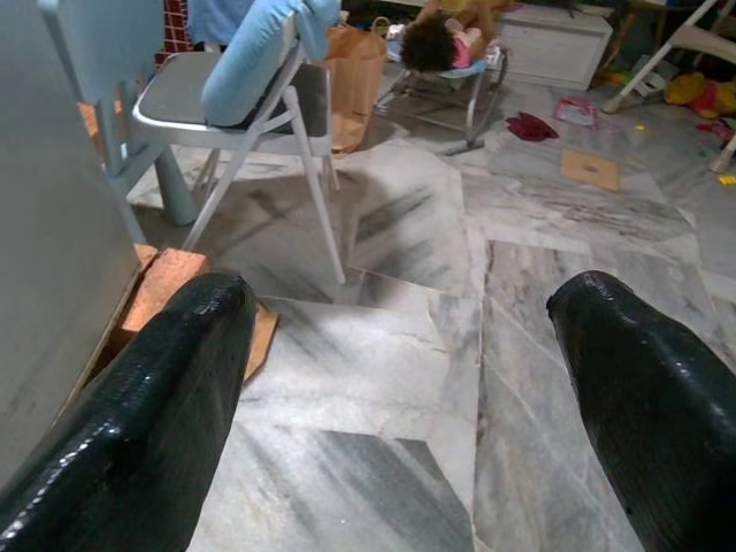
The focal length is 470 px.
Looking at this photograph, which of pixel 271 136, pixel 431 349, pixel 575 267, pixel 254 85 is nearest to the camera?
pixel 254 85

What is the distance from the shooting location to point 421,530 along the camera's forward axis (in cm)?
78.0

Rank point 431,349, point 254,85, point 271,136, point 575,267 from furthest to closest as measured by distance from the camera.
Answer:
point 575,267
point 431,349
point 271,136
point 254,85

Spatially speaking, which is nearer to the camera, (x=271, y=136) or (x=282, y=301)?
(x=271, y=136)

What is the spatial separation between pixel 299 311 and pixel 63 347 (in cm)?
52.4

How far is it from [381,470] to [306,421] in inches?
6.57

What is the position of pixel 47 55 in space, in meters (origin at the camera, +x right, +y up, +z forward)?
(-0.380, 0.256, 0.556)

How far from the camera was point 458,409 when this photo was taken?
93.7cm

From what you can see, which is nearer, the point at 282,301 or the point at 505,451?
the point at 505,451

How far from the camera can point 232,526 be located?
2.484 feet

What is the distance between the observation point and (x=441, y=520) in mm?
794

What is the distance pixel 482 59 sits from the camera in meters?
1.57

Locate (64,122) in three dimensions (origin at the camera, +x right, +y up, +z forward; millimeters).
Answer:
(-385, 189, 593)

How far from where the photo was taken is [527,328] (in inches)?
43.57

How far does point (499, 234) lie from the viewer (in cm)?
135.2

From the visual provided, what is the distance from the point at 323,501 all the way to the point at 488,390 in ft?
1.31

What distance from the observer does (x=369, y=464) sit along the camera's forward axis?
0.85 m

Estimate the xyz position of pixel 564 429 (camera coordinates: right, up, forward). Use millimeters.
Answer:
(393, -317, 929)

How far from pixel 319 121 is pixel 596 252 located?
34.84 inches

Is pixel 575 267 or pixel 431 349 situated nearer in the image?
pixel 431 349

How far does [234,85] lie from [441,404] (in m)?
0.70

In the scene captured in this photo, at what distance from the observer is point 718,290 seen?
1272 mm

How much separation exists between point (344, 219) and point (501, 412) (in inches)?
26.43
